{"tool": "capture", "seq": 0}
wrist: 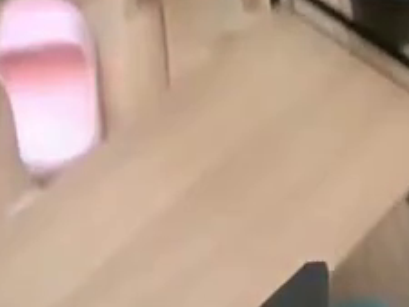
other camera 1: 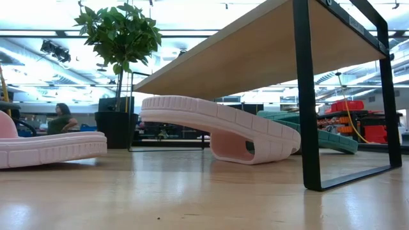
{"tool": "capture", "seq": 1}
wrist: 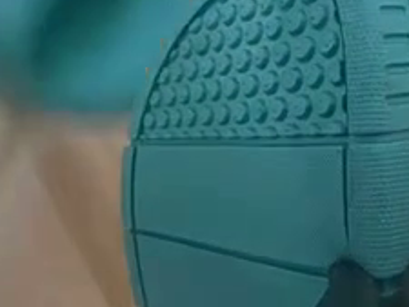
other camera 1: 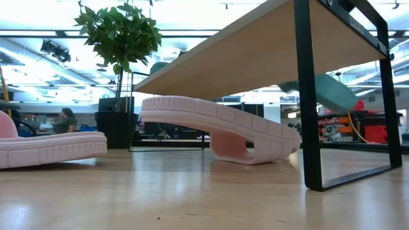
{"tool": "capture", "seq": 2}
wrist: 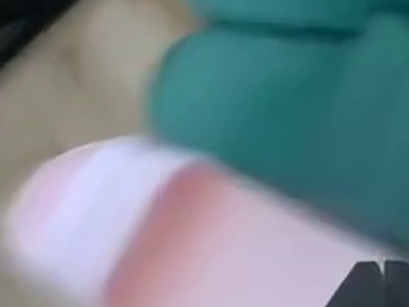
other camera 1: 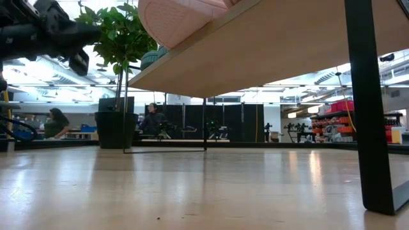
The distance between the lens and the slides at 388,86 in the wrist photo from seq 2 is 25.8 centimetres.
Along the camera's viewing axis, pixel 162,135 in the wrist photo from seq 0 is 46.4 centimetres out.
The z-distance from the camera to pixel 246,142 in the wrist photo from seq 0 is 44.9 centimetres.
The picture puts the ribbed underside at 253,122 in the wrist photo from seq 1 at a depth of 12.4 centimetres.
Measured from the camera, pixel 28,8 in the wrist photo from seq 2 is 71.9 centimetres away.
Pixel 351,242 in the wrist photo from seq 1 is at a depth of 10.0 centimetres.
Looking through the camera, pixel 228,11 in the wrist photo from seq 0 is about 71.3 centimetres away.
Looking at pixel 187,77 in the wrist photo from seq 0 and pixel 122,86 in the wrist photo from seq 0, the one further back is pixel 122,86 in the wrist photo from seq 0.
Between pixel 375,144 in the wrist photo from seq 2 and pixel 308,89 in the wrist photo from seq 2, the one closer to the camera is pixel 375,144 in the wrist photo from seq 2.
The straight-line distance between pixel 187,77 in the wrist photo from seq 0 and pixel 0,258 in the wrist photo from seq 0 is 19.0 centimetres.
